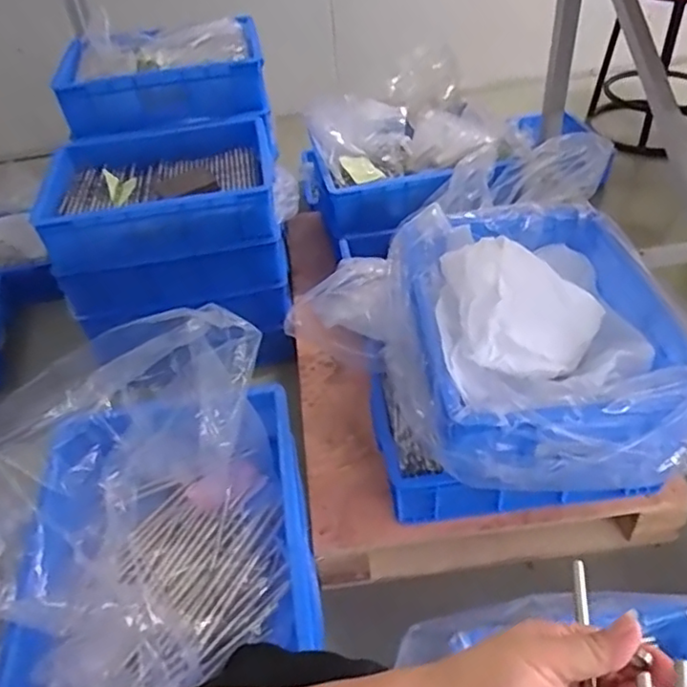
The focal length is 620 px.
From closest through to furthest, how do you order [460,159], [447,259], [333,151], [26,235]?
[447,259], [460,159], [333,151], [26,235]

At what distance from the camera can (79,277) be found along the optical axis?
1132 mm

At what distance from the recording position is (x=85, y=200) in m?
1.157

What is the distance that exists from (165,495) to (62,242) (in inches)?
20.23

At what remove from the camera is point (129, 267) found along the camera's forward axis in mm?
1117

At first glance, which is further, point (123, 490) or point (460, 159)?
point (460, 159)

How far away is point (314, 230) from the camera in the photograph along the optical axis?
1393 mm

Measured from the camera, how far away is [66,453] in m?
0.706

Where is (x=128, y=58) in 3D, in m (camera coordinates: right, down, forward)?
(-0.441, -0.585, 1.274)

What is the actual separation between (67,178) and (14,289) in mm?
390

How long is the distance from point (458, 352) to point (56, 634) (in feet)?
1.737

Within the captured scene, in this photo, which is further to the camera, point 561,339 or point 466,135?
point 466,135

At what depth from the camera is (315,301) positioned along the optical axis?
1077mm

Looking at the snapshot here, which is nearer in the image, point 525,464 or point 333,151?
point 525,464

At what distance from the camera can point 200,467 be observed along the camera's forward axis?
83.3cm

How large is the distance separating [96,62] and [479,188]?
833mm

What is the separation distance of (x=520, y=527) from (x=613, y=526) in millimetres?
150

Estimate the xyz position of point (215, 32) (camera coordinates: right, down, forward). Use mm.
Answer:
(-270, -657, 1311)

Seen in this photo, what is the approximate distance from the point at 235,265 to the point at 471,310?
52.8cm

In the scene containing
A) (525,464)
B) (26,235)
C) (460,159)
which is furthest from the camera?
(26,235)

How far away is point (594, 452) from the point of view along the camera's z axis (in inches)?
27.98

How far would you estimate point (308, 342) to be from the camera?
115.6 centimetres

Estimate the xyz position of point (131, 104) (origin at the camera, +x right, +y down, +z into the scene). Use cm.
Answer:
(-41.8, -47.2, 122.4)
